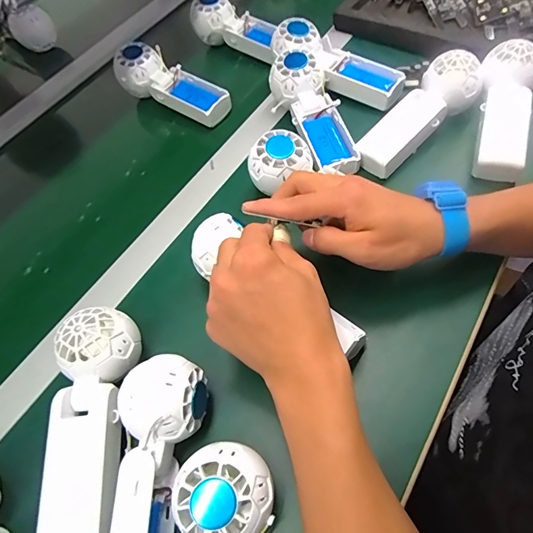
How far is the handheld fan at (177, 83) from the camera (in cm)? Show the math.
Endpoints: (116, 52), (221, 120)
Physical span ≈ 16.5 cm
Span in the image = √((221 − 116)² + (120 − 52)²) = 125 px
Focal length ≈ 400 px
Depth = focal length × physical span ÷ span in the image = 400 × 16.5 ÷ 125 = 52.8 cm
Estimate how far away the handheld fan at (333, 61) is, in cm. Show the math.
Endpoints: (275, 30), (398, 99)
Physical span ≈ 17.2 cm
Span in the image = √((398 − 275)² + (99 − 30)²) = 141 px
Depth = focal length × physical span ÷ span in the image = 400 × 17.2 ÷ 141 = 48.8 cm
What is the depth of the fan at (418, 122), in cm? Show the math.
Endpoints: (476, 56), (369, 173)
Physical span ≈ 17.5 cm
Span in the image = √((476 − 369)² + (173 − 56)²) = 159 px
Depth = focal length × physical span ÷ span in the image = 400 × 17.5 ÷ 159 = 44.0 cm
